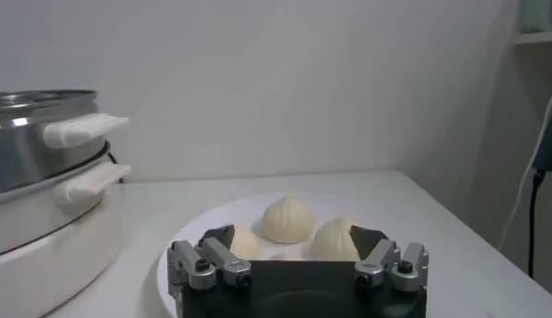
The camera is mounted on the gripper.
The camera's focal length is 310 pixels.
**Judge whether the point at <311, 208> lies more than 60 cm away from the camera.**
No.

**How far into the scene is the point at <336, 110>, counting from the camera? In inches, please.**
25.8 in.

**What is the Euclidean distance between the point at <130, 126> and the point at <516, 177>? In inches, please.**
35.3 in.

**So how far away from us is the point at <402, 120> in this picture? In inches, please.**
26.3 in.

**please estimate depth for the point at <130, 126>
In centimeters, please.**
65.1 cm.

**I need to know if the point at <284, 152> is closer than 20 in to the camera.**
No.

